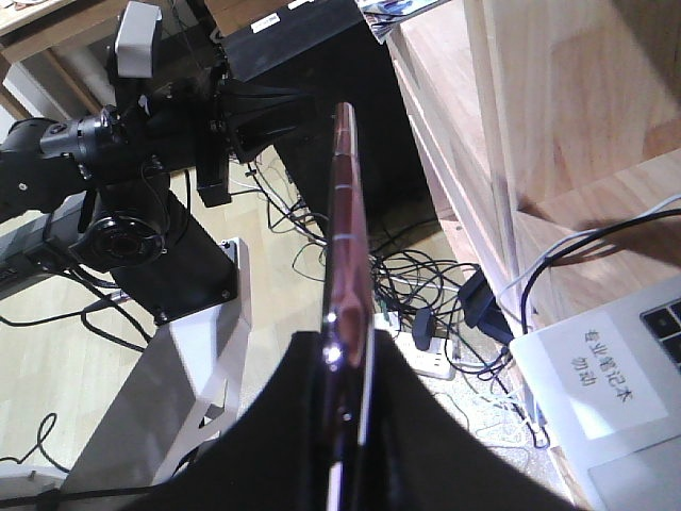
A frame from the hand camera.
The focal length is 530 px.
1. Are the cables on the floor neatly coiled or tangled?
They are tangled.
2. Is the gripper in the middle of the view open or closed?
The gripper looks closed.
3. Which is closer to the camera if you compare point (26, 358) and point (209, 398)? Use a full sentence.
Of point (209, 398) and point (26, 358), the one nearer the lens is point (209, 398).
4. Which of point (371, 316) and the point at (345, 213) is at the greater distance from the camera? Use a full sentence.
Out of point (371, 316) and the point at (345, 213), the one further from the camera is the point at (345, 213).
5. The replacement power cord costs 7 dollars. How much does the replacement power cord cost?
7 dollars
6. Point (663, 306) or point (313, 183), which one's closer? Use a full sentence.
Checking point (313, 183) against point (663, 306), the one with less depth is point (663, 306).
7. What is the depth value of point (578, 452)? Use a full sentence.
Point (578, 452) lies at roughly 0.330m from the camera.
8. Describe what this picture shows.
A workspace with a black robot arm on the left, messy wiring on the floor, a silver laptop with a Chinese label on the right, and a shiny reddish-brown gripper tip in the middle.
